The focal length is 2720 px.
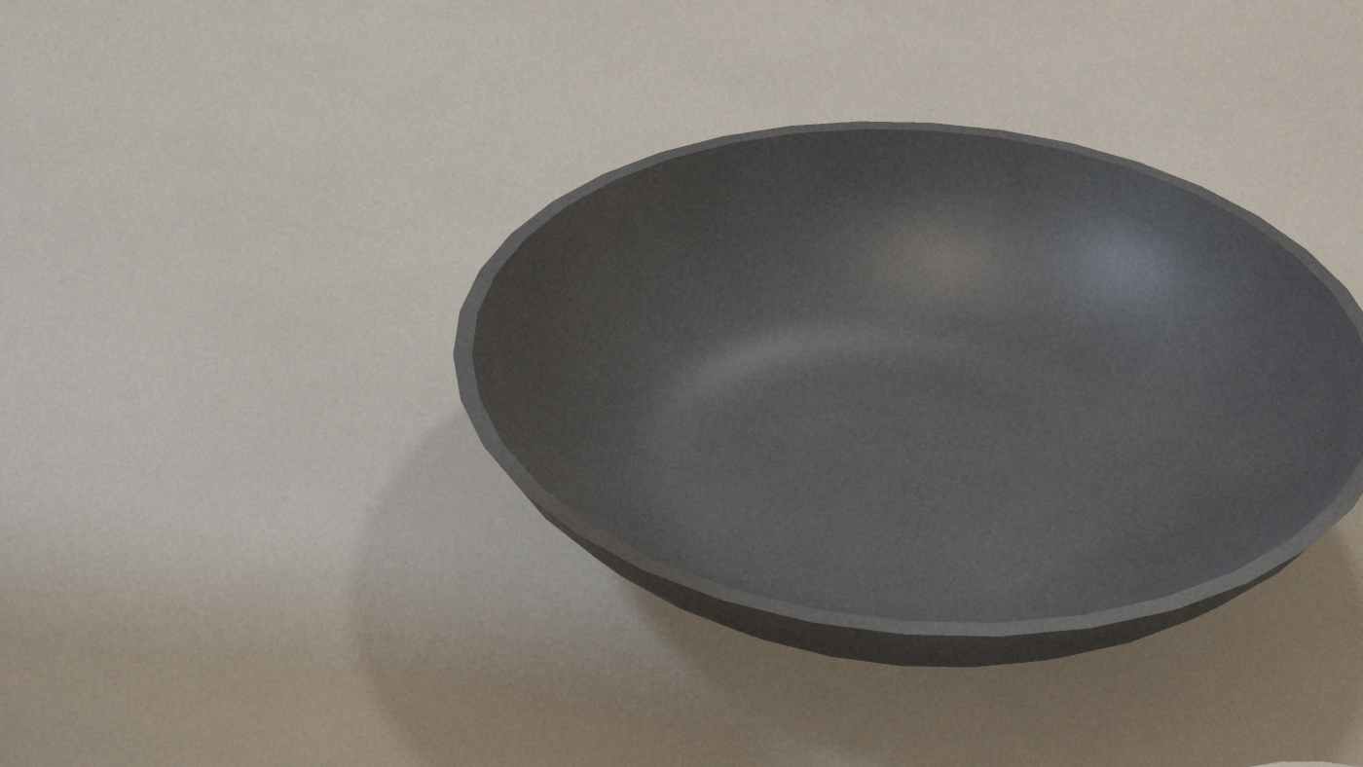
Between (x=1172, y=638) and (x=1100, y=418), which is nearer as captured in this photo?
(x=1172, y=638)

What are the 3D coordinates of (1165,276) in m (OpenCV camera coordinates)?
(0.086, -0.019, 0.484)

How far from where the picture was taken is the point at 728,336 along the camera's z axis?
0.487 m

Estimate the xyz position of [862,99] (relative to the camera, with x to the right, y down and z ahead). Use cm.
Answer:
(3.8, -6.0, 58.0)

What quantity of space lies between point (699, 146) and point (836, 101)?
3.54 inches

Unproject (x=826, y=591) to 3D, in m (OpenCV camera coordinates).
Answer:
(0.023, 0.033, 0.432)

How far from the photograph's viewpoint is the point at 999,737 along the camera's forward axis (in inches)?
16.13

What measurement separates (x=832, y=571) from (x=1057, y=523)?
4.0cm

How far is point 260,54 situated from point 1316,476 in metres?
0.267

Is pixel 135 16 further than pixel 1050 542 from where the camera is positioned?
Yes

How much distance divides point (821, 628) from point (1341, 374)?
0.114 meters

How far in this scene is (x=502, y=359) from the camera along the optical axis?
44.9 cm

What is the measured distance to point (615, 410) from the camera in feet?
1.523

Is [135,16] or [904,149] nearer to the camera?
[904,149]

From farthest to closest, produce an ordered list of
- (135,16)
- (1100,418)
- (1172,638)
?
(135,16)
(1100,418)
(1172,638)

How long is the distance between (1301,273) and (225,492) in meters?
0.187

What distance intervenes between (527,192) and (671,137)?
0.122 feet

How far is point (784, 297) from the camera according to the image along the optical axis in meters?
0.494

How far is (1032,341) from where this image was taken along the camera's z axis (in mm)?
489

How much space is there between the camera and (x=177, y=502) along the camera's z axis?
45.6 centimetres

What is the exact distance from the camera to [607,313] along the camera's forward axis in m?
0.476

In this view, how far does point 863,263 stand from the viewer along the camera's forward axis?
499mm

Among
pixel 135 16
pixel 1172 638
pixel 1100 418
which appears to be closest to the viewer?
pixel 1172 638
